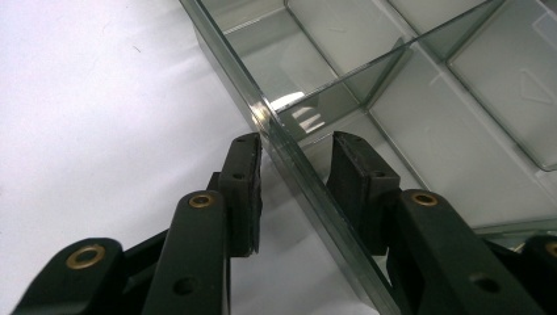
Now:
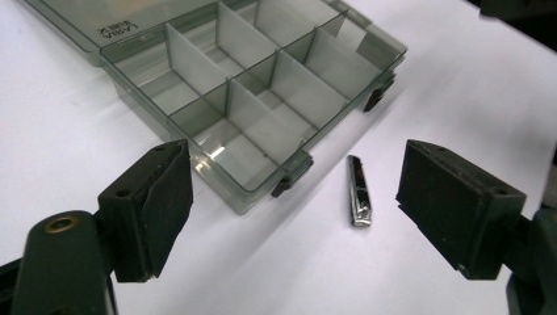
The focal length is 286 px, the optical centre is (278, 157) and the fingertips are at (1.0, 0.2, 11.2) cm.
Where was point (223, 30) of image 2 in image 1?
out of view
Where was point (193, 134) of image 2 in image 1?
[304, 134]
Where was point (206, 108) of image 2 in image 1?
[342, 94]
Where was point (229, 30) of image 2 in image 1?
out of view
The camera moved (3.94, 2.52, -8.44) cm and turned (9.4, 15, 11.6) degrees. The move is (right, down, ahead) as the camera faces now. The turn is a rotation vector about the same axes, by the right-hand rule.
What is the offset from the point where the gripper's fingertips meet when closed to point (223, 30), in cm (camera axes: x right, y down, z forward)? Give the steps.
Match in image 1: out of view, so can't triangulate
Estimated depth ≈ 23.1 cm
Right of the camera = (x − centre x) × depth ÷ focal length = (223 − 278) × 23.1 ÷ 286 = -4.4 cm
Down from the camera = (y − centre y) × depth ÷ focal length = (30 − 157) × 23.1 ÷ 286 = -10.3 cm
From the fingertips = (right, down, depth) − fingertips = (-4.4, -10.3, 23.1) − (1.0, 0.2, 11.2) = (-5.4, -10.5, 11.9) cm
If I closed now, would that point be between the fingertips? no
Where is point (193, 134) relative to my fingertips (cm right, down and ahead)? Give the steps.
Match in image 1: (304, 134)
Lens distortion: small
Without the rotation = (304, 134) rotated by (-9.4, -15, -11.6) degrees = (228, 184)
Disparity in y = 184 − 134 = 50 px
Pixels from centre = 184 − 157 = 27 px
Depth = (focal length × move down − pixels from centre × move ahead) ÷ disparity = (286 × 2.52 − 27 × (-8.44)) ÷ 50 = (720.72 − (-227.88)) ÷ 50 = 948.6 ÷ 50 = 19.0 cm
Right of the camera = (x − centre x) × depth ÷ focal length = (193 − 278) × 19.0 ÷ 286 = -5.6 cm
Down from the camera = (y − centre y) × depth ÷ focal length = (134 − 157) × 19.0 ÷ 286 = -1.5 cm
From the fingertips = (right, down, depth) − fingertips = (-5.6, -1.5, 19.0) − (1.0, 0.2, 11.2) = (-6.6, -1.7, 7.8) cm
If I closed now, would that point be between the fingertips? no
